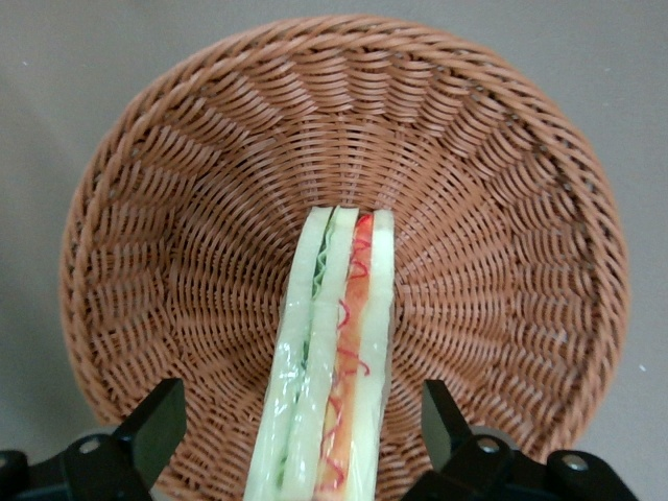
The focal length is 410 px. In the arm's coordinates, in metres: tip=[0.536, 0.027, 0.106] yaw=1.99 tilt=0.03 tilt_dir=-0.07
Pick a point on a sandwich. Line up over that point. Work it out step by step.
Sandwich: at (335, 355)
Going straight down, the gripper lands at: (308, 372)
Offset right in the picture ≈ 0.011 m
Offset up in the picture ≈ 0.006 m
Picture right, in the arm's axes = (cos(yaw), sin(yaw)) = (cos(1.99), sin(1.99)) = (-0.407, 0.913)
Picture up, in the arm's axes = (-sin(yaw), cos(yaw)) = (-0.913, -0.407)
Move = offset right × picture right + offset up × picture up = 0.011 × (-0.407, 0.913) + 0.006 × (-0.913, -0.407) = (-0.010, 0.008) m
Goal = tip + move = (0.536, 0.027) + (-0.010, 0.008) = (0.526, 0.035) m
Length of the move = √((-0.010)² + 0.008²) = 0.013 m
Lined up before moving (within 0.02 m)? 0.013 < 0.02, so yes
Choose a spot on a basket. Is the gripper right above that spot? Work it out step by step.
Basket: at (188, 187)
Going straight down, the gripper lands at: (308, 372)
Offset right in the picture ≈ -0.075 m
Offset up in the picture ≈ 0.077 m
Picture right, in the arm's axes = (cos(yaw), sin(yaw)) = (cos(1.99), sin(1.99)) = (-0.407, 0.913)
Picture up, in the arm's axes = (-sin(yaw), cos(yaw)) = (-0.913, -0.407)
Move = offset right × picture right + offset up × picture up = -0.075 × (-0.407, 0.913) + 0.077 × (-0.913, -0.407) = (-0.040, -0.100) m
Goal = tip + move = (0.536, 0.027) + (-0.040, -0.100) = (0.496, -0.073) m
Length of the move = √((-0.040)² + (-0.100)²) = 0.108 m
Lined up (within 0.02 m)? 0.108 ≥ 0.02, so no
